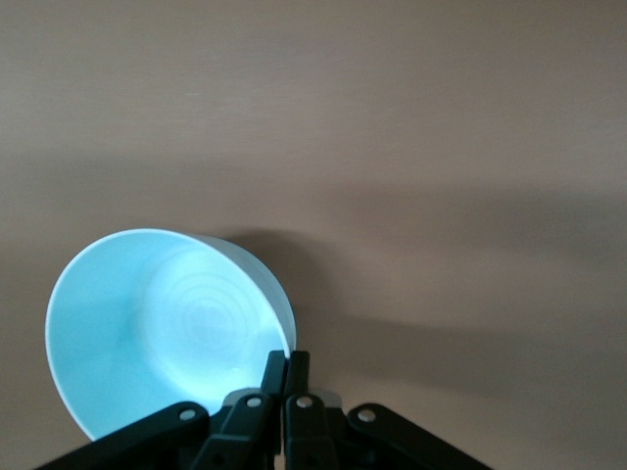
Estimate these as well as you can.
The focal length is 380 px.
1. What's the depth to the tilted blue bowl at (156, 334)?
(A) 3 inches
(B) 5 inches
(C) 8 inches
C
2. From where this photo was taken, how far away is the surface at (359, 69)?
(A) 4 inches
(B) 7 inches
B
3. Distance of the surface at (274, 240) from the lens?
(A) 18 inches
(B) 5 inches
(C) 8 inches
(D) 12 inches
C
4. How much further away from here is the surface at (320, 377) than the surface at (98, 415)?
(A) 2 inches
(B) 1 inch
A
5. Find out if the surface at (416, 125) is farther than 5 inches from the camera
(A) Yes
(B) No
A
